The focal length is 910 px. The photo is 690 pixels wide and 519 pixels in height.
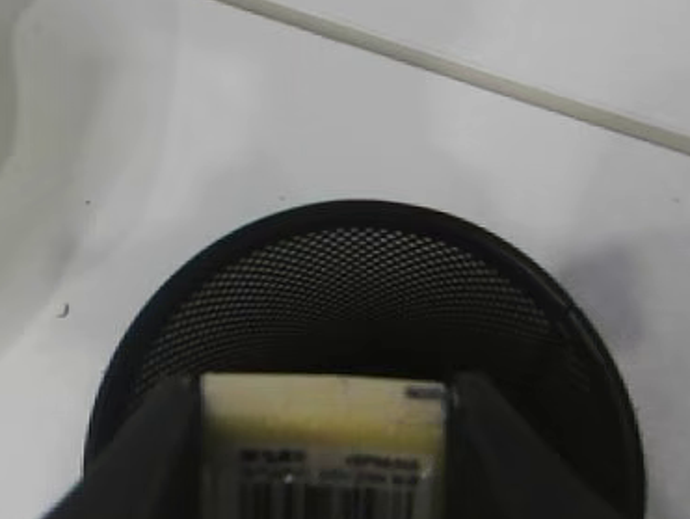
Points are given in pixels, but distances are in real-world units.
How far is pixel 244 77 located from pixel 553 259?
4.25 inches

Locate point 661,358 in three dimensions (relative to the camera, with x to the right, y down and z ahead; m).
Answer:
(0.083, 0.026, 0.244)

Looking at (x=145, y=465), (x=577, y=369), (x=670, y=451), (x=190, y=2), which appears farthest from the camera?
(x=190, y=2)

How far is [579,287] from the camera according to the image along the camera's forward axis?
0.827 feet

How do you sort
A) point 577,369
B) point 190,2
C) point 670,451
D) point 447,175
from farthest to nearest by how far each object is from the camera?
point 190,2 > point 447,175 > point 670,451 > point 577,369

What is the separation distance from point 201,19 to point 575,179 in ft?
0.41

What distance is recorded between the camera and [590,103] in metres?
0.27

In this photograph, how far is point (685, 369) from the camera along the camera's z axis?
0.24 meters

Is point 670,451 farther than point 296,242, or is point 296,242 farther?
point 670,451

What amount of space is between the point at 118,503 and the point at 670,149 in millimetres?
221

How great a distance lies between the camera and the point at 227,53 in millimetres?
282

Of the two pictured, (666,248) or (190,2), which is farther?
(190,2)

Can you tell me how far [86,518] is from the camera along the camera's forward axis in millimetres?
84

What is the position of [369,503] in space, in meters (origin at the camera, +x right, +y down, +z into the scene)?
(0.003, 0.029, 0.111)

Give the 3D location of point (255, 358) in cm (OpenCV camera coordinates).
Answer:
(-1.7, 1.8, 17.0)

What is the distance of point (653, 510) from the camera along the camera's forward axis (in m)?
0.23

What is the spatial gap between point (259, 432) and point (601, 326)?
16.0 cm

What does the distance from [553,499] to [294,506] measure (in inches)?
1.40

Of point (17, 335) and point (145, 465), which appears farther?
point (17, 335)

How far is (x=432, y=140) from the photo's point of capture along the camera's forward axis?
10.58 inches

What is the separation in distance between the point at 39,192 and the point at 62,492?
87 mm

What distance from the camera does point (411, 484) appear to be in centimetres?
11.1

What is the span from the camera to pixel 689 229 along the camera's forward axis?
0.26 meters
